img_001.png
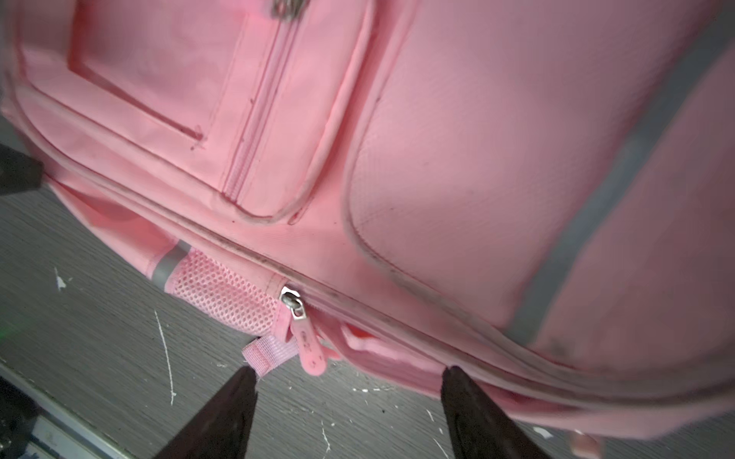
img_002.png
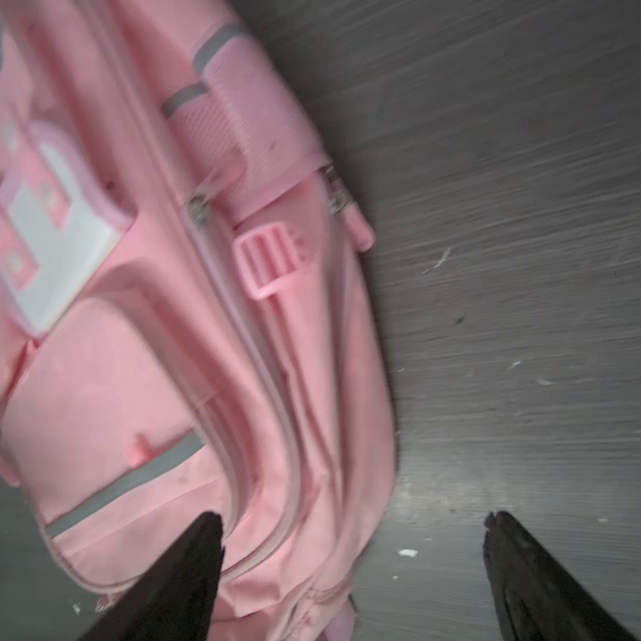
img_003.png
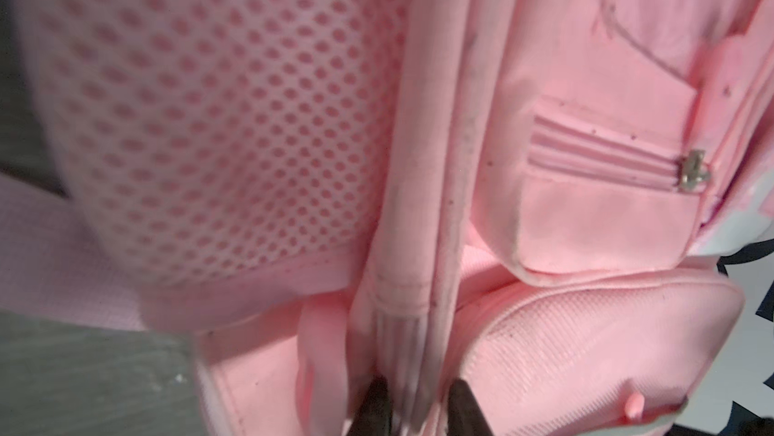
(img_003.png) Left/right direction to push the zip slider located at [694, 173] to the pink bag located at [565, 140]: left.
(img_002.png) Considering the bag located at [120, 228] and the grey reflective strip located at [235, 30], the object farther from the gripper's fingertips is the grey reflective strip.
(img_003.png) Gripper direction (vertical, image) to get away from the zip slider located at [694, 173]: down.
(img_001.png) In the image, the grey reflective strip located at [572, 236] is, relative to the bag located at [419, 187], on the right.
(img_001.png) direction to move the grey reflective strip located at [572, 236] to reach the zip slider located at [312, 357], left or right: left
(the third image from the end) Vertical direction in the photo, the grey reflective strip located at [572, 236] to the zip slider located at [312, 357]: down.
